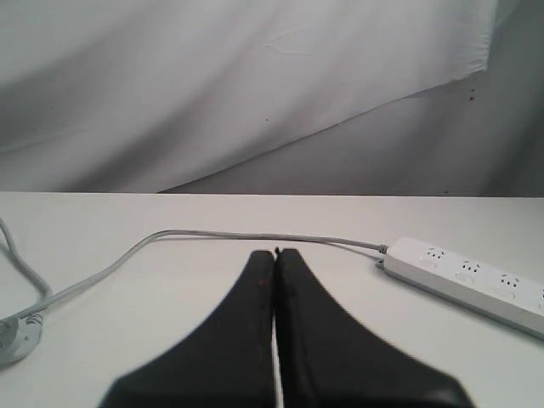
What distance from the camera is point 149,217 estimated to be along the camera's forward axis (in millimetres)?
618

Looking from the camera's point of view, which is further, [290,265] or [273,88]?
[273,88]

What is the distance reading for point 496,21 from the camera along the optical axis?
3.252 feet

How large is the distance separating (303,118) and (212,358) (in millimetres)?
933

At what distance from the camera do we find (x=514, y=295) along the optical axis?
1.564ft

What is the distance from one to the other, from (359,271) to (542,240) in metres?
0.341

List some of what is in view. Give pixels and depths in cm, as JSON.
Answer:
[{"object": "power strip", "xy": [476, 280], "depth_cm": 49.6}]

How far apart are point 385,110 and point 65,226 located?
0.753 m

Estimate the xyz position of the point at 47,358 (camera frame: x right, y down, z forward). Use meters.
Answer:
(-0.196, 0.152, 0.371)

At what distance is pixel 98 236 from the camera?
558 millimetres

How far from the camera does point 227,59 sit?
887 mm

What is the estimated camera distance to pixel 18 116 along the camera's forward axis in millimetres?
835

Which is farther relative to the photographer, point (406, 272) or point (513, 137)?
point (513, 137)

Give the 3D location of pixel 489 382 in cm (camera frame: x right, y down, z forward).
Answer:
(20.3, 18.4, 39.2)

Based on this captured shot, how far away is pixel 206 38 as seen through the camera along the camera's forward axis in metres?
0.863

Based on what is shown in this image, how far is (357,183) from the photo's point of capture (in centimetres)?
107.7

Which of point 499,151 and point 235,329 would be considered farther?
point 499,151

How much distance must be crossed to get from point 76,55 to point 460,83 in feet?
2.846
